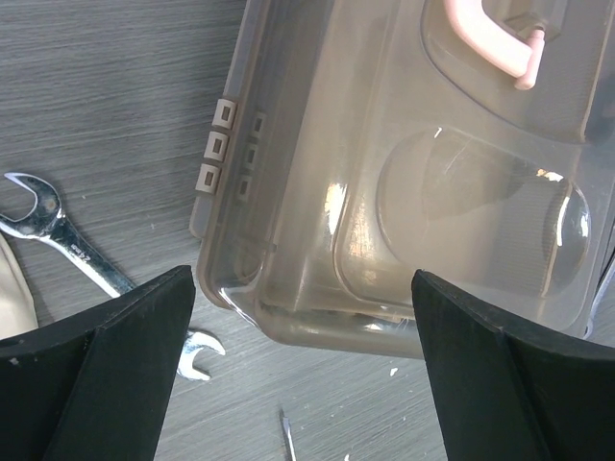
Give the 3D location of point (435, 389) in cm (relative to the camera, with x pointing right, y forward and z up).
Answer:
(4.2, 12.2, -5.1)

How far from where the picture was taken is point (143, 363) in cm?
10.3

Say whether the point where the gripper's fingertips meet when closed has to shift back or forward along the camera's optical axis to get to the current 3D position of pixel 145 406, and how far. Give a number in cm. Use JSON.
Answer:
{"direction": "back", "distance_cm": 4.5}

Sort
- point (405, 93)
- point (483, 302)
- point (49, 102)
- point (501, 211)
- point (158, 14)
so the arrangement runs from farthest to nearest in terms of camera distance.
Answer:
1. point (158, 14)
2. point (49, 102)
3. point (501, 211)
4. point (405, 93)
5. point (483, 302)

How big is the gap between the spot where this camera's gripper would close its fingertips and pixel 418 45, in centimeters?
10.7

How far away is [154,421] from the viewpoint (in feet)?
0.366

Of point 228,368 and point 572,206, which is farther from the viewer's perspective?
point 228,368

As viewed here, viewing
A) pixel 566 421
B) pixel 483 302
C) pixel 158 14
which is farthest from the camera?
pixel 158 14

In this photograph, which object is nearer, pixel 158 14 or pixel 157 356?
pixel 157 356

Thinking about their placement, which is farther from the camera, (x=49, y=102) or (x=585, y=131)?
(x=49, y=102)

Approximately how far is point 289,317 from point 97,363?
0.075 meters

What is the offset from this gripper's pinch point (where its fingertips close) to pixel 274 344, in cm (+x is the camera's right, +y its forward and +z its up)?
(-3.0, 21.5, -9.2)

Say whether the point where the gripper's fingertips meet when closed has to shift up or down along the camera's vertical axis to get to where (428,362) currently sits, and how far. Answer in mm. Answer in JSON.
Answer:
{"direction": "down", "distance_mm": 28}

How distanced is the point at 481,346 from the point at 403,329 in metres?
0.072

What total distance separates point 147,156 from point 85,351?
0.864ft

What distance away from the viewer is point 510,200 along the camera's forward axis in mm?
186

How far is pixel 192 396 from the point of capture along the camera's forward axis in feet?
1.118

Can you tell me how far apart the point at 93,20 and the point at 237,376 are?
12.69 inches

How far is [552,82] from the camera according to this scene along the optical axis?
0.186 metres

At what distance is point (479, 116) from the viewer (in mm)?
172

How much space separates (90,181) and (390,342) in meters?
0.262

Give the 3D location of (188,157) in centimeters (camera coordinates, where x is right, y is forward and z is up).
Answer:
(-10.2, 32.0, 6.3)

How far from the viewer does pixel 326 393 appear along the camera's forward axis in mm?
391

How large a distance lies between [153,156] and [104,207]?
0.057m

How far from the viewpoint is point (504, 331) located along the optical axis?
8.4cm

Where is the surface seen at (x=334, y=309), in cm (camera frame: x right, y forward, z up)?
(1.1, 15.1, -3.1)

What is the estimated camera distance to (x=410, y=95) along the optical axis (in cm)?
15.8
